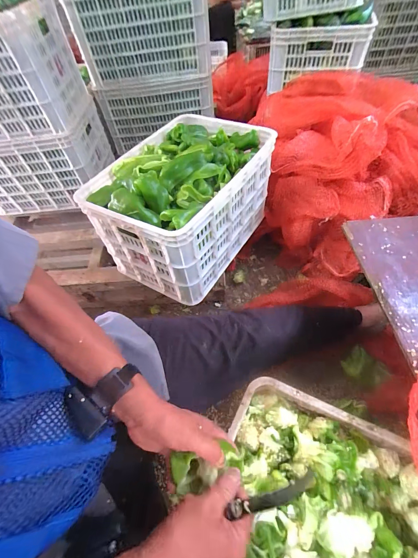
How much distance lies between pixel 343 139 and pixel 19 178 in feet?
3.792

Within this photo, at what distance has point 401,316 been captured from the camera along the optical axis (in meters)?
0.496

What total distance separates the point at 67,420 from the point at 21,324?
14.1 centimetres

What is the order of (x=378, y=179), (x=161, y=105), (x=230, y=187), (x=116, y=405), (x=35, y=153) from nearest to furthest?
(x=116, y=405) < (x=230, y=187) < (x=378, y=179) < (x=35, y=153) < (x=161, y=105)

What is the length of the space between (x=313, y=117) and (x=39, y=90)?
89.4 centimetres

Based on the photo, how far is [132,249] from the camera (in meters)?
0.718

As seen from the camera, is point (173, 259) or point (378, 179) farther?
point (378, 179)

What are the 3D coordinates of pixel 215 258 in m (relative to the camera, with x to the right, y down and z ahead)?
(0.018, -0.056, 0.773)

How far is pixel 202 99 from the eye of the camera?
1185 mm

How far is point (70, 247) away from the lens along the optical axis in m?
1.068

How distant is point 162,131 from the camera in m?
0.873

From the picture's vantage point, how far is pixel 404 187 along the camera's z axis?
2.711 feet

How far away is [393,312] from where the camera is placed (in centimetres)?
50.0

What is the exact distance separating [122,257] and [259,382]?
539 millimetres

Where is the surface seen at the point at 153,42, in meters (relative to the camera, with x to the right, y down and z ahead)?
(-0.220, -0.925, 1.110)

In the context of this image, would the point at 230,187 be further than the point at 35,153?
No

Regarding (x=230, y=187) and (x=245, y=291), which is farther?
(x=245, y=291)

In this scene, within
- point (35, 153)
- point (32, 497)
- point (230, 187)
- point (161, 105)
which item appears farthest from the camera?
point (161, 105)

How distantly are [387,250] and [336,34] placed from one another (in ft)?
2.742

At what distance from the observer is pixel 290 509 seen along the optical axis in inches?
15.26

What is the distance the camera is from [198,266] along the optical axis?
696mm

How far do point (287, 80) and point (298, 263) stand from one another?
29.32 inches

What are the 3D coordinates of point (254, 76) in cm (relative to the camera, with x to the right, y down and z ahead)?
(26.7, -116.1, 161.2)
